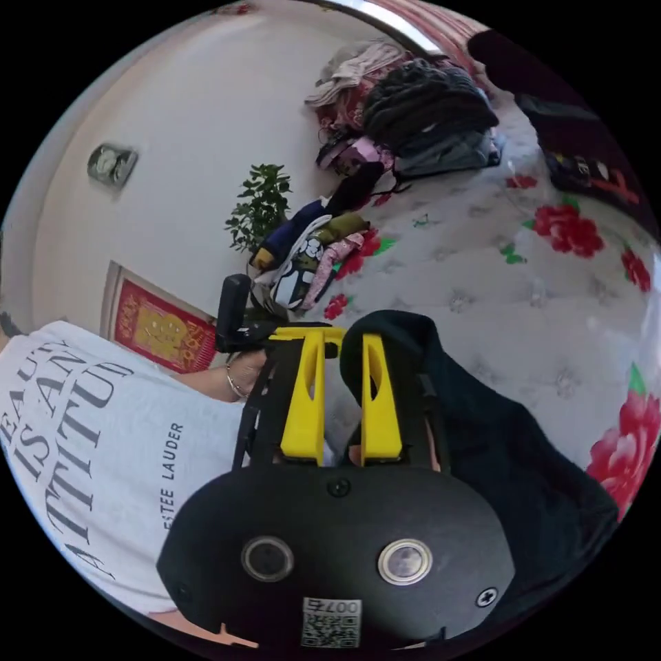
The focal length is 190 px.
Distance between pixel (357,227) and pixel (419,193) please
(in cm) A rough figure will do.
Answer:
25 centimeters
quick check: pixel (454,347) or pixel (224,194) closer to cam?
Answer:
pixel (454,347)
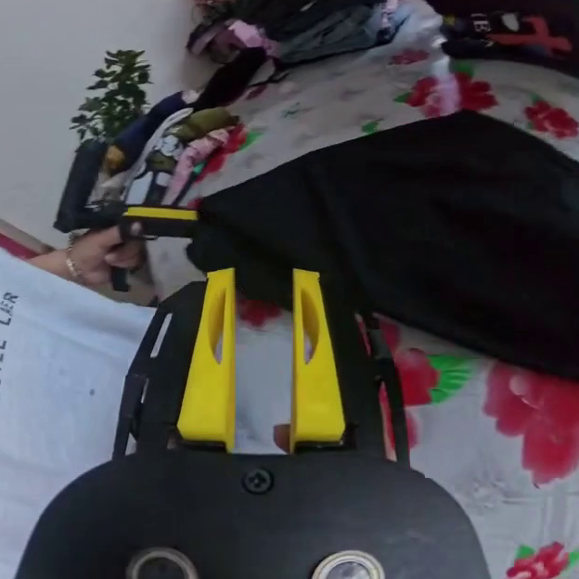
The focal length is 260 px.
Distance between pixel (455,107) and pixel (395,83) please
(in cm) A rough figure will do.
Answer:
16 centimeters
quick check: pixel (195,197) or pixel (455,107) closer to cam?
Answer:
pixel (455,107)
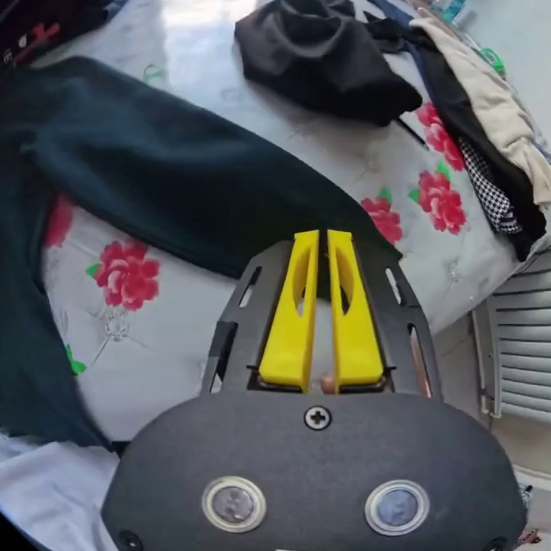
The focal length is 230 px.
Distance between pixel (173,184) and pixel (220,132) please
(in cm) A rough figure will do.
Answer:
12 centimeters
